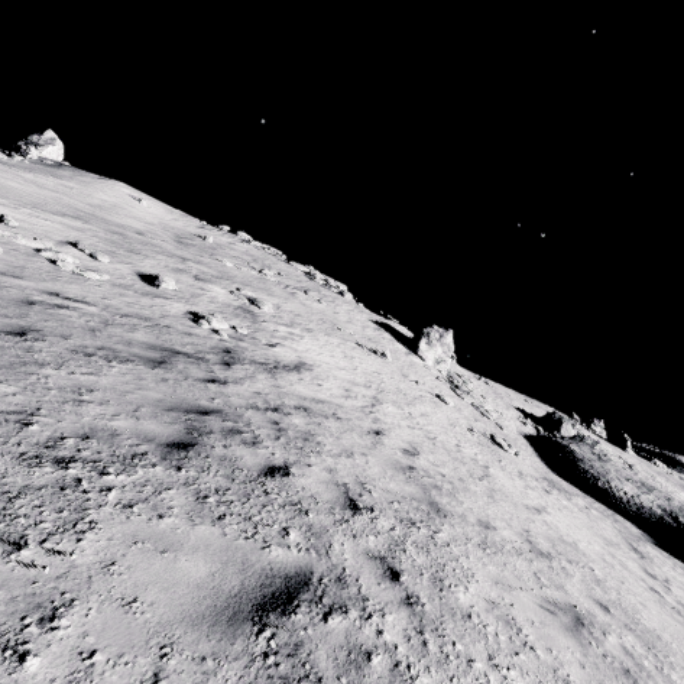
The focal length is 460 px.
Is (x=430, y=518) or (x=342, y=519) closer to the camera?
(x=342, y=519)

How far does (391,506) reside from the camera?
637cm

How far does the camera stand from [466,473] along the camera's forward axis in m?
11.5

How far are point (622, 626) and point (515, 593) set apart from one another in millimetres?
2002

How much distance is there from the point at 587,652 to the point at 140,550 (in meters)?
4.65

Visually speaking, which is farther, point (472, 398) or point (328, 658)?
point (472, 398)

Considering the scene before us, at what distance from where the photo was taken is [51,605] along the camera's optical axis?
273 cm

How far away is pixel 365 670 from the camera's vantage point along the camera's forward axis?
3.06 metres

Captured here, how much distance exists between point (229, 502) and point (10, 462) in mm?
1809

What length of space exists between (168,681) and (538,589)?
510cm

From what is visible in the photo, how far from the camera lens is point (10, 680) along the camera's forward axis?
87.9 inches

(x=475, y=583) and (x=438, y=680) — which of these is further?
(x=475, y=583)

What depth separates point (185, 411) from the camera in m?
6.94

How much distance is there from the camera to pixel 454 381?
31690 mm

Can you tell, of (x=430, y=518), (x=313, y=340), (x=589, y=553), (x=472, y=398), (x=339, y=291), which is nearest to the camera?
(x=430, y=518)

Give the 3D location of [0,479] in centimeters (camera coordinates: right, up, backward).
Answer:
(-256, -106, -373)

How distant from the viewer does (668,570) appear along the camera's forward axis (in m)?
13.6

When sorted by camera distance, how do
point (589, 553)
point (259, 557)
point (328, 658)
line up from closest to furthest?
point (328, 658) → point (259, 557) → point (589, 553)

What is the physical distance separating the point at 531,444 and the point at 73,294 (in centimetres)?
2687

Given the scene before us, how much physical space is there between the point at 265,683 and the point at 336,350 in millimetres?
19043

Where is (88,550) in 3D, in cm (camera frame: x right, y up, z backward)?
(-171, -144, -328)

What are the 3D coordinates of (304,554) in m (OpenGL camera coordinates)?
(-0.33, -1.96, -4.21)

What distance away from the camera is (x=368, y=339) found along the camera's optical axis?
29.7m
